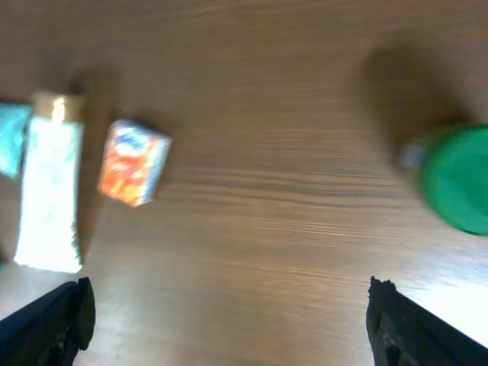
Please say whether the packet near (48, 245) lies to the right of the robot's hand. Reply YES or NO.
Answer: NO.
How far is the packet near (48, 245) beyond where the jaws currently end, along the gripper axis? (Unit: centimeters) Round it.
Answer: 24 centimeters or so.
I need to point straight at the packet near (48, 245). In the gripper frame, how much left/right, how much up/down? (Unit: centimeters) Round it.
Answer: You'd move 20 centimeters to the left and 15 centimeters down.
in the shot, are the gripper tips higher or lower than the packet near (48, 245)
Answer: In the shot, the gripper tips appear lower than the packet near (48, 245).
